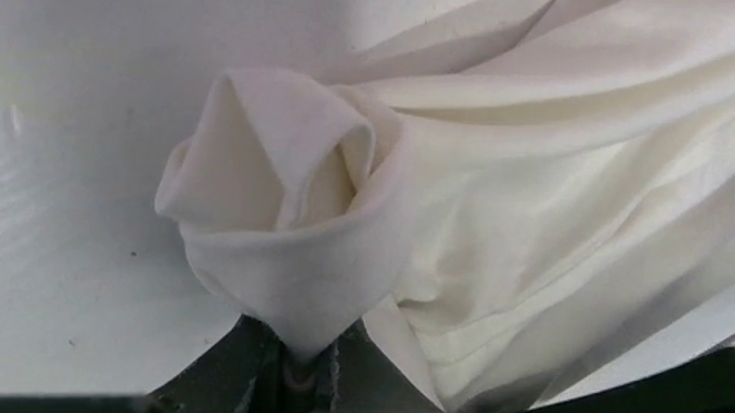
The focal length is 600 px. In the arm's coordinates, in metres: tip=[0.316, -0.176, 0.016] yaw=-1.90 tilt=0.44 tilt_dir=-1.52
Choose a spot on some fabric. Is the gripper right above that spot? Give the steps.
Fabric: at (511, 212)
Going straight down, the gripper lands at: (300, 272)
Error right in the picture ≈ 0.057 m
Error up in the picture ≈ 0.009 m
Picture right, in the arm's axes = (cos(yaw), sin(yaw)) = (cos(-1.90), sin(-1.90)) = (-0.323, -0.946)
Picture up, in the arm's axes = (-sin(yaw), cos(yaw)) = (0.946, -0.323)
Move = error right * picture right + error up * picture up = 0.057 * (-0.323, -0.946) + 0.009 * (0.946, -0.323) = (-0.010, -0.057) m
Goal = tip + move = (0.316, -0.176) + (-0.010, -0.057) = (0.306, -0.233) m
Length of the move = sqrt((-0.010)^2 + (-0.057)^2) = 0.058 m
Lined up (within 0.02 m)? 0.058 >= 0.02, so no
